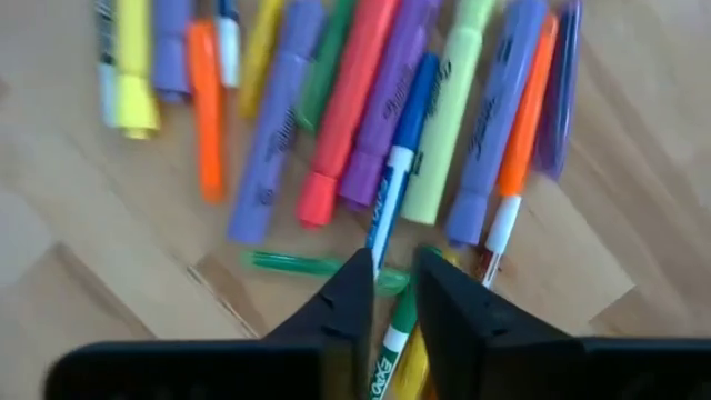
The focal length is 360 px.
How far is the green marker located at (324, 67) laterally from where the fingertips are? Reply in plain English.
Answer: To be in line with the green marker located at (324, 67), the fingertips should slide 0.028 m to the left.
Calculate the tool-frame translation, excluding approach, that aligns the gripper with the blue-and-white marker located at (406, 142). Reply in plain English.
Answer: The alignment correction needed for the blue-and-white marker located at (406, 142) in the gripper's own frame is 0.010 m to the right and 0.021 m up.
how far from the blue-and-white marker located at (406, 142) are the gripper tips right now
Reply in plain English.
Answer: The separation between the fingertips and the blue-and-white marker located at (406, 142) measures 0.077 m.
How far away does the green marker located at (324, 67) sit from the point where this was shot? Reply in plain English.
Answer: The range from the camera to the green marker located at (324, 67) is 0.169 m.
